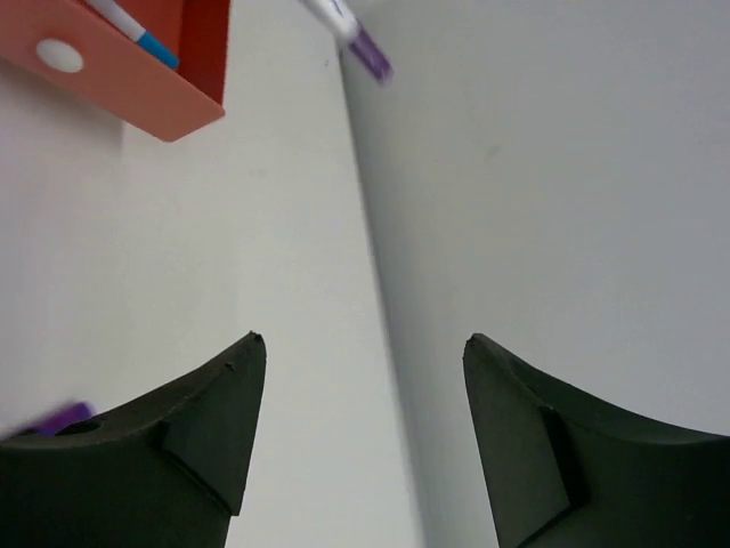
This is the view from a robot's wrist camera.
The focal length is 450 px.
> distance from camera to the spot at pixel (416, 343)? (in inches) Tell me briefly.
Around 27.4 inches.
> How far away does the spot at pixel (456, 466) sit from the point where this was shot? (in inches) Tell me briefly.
The camera is 25.4 inches from the spot at pixel (456, 466).
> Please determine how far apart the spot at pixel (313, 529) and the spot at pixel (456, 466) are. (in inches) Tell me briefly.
10.9 inches
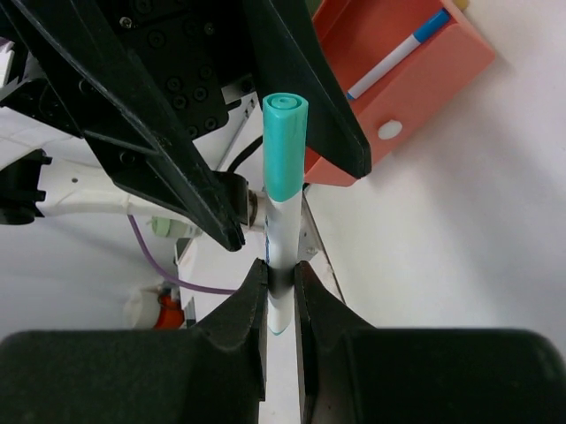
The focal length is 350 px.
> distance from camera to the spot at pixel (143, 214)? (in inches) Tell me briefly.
Around 18.4 inches.
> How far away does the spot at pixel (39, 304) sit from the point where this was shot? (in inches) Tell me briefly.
The camera is 47.4 inches from the spot at pixel (39, 304).
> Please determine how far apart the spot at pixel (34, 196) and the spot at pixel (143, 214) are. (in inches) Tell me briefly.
4.8 inches
